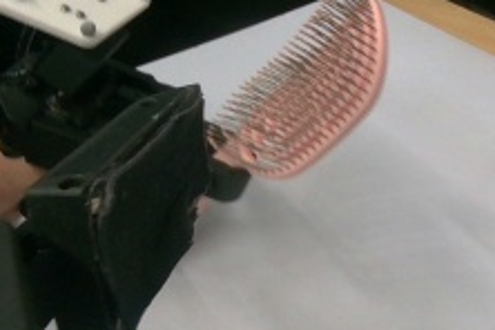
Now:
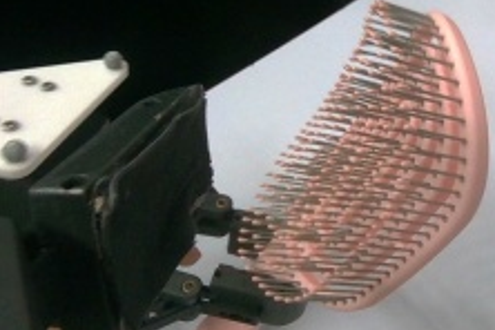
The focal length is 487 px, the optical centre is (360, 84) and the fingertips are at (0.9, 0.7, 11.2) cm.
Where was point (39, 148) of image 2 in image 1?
[101, 34]
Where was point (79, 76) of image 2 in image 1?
out of view
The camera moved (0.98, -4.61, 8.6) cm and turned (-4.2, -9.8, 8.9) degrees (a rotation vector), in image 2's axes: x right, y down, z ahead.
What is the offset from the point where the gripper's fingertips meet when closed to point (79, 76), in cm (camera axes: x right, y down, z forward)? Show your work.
In image 1: out of view, so can't triangulate
Depth by eye ~ 17.7 cm
Right of the camera = (x - centre x) * depth / focal length = (79 - 360) * 17.7 / 487 = -10.2 cm
Down from the camera = (y - centre y) * depth / focal length = (76 - 84) * 17.7 / 487 = -0.3 cm
Offset = (right, down, depth) - fingertips = (-10.2, -0.3, 17.7) - (0.9, 0.7, 11.2) = (-11.1, -1.0, 6.5) cm
Between the fingers? no
